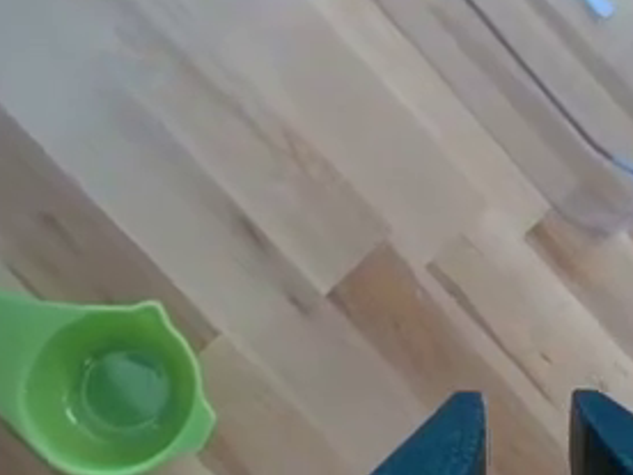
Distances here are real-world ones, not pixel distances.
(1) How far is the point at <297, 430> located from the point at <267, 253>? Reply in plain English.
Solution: It's about 0.081 m.
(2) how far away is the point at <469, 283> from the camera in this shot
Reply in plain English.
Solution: The camera is 0.353 m from the point at <469, 283>.
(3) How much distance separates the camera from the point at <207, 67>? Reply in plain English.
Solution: Roughly 0.361 m from the viewpoint.
